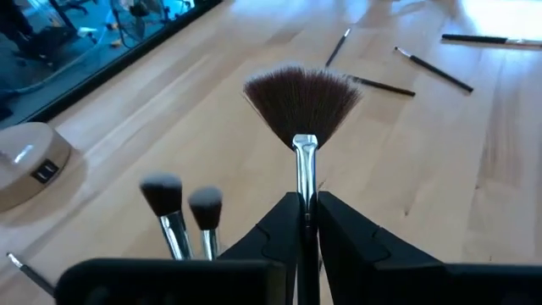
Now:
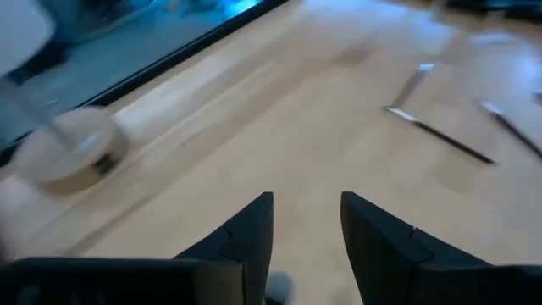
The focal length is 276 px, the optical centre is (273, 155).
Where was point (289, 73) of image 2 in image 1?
[225, 60]
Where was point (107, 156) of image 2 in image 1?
[50, 164]
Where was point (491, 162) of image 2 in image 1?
[413, 94]
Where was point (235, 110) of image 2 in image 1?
[176, 101]
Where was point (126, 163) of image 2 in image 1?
[70, 167]
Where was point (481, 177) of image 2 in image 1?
[407, 107]
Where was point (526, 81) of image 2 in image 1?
[433, 28]
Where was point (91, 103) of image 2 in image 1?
[29, 121]
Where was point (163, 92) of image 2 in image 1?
[104, 100]
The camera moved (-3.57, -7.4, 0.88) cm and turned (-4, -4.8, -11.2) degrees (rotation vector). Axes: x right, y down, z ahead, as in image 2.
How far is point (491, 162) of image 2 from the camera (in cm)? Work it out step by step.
In image 1: (413, 94)
Lens distortion: small
Corrected for the turn = (413, 94) rotated by (4, 4.8, 11.2) degrees = (458, 103)
Disparity in y = 103 − 162 = -59 px
Pixels from centre = 103 − 155 = -52 px
Depth = (focal length × move down − pixels from centre × move ahead) / disparity = (276 × (-7.4) − (-52) × 0.88) / (-59) = (-2042.4 − (-45.76)) / (-59) = -1996.64 / (-59) = 33.8 cm
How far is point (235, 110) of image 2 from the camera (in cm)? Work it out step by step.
In image 1: (176, 101)
Lens distortion: small
Corrected for the turn = (176, 101) rotated by (4, 4.8, 11.2) degrees = (214, 67)
Disparity in y = 67 − 110 = -43 px
Pixels from centre = 67 − 155 = -88 px
Depth = (focal length × move down − pixels from centre × move ahead) / disparity = (276 × (-7.4) − (-88) × 0.88) / (-43) = (-2042.4 − (-77.44)) / (-43) = -1964.96 / (-43) = 45.7 cm
